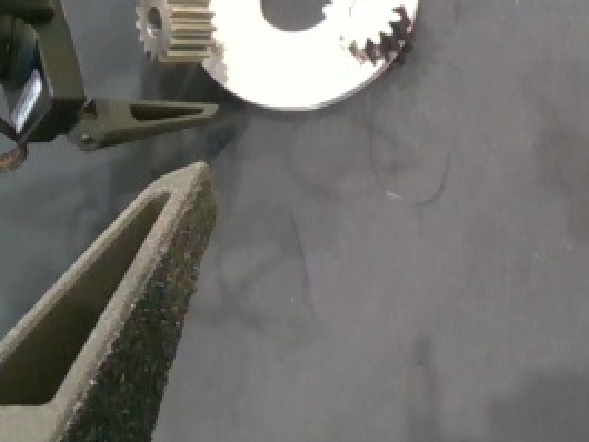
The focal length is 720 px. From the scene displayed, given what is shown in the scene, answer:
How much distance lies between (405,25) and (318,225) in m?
0.12

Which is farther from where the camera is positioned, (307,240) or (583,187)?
(307,240)

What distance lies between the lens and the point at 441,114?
15.01 inches

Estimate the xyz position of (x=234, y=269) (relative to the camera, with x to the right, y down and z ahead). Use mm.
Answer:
(-31, 27, 406)

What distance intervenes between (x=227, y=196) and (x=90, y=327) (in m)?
0.32

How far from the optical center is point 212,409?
1.302 ft

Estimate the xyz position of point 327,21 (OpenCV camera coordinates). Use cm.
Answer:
(1.9, -11.0, 40.1)

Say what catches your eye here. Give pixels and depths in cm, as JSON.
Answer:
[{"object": "disc", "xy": [270, 67], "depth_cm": 41.0}, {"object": "larger gear", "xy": [176, 23], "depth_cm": 39.5}]

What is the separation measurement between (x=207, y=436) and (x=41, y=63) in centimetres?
20.2

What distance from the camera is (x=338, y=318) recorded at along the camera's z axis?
0.38 metres

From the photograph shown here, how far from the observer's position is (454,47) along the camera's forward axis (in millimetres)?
385

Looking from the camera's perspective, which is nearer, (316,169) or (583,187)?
(583,187)

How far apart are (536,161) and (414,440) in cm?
15.6

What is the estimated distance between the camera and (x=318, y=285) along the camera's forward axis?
1.273 ft

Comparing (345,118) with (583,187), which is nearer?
(583,187)

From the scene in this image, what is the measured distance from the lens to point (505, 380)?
1.137ft

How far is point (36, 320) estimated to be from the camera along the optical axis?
0.302 feet

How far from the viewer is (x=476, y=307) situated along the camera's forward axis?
0.36 m
